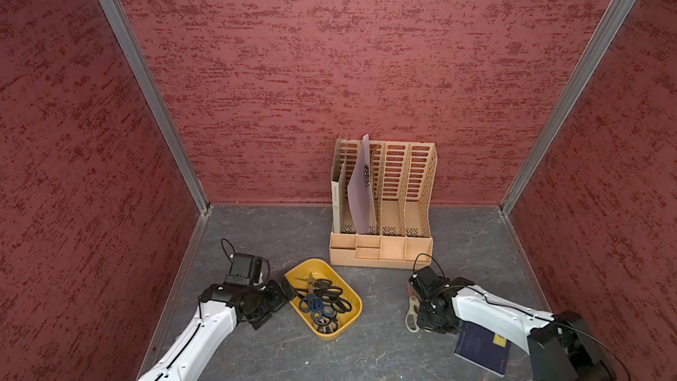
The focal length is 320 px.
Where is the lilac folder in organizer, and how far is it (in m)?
(364, 216), 1.099 m
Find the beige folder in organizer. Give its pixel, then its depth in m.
(337, 215), 0.962 m
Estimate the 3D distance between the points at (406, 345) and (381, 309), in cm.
12.6
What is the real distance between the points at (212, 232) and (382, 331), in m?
0.693
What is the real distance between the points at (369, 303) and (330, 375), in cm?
23.8
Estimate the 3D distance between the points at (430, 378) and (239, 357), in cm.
51.8
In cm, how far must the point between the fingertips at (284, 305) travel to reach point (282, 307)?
9.6
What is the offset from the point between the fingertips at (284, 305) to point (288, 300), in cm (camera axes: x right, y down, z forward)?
2.8, -3.1, -8.9
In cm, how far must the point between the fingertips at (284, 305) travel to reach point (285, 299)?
10.4
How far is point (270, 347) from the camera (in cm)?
88.6
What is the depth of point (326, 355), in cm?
87.3
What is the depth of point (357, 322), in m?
0.934
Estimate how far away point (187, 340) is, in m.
0.492
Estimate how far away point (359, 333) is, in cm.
91.5
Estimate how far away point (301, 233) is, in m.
1.155
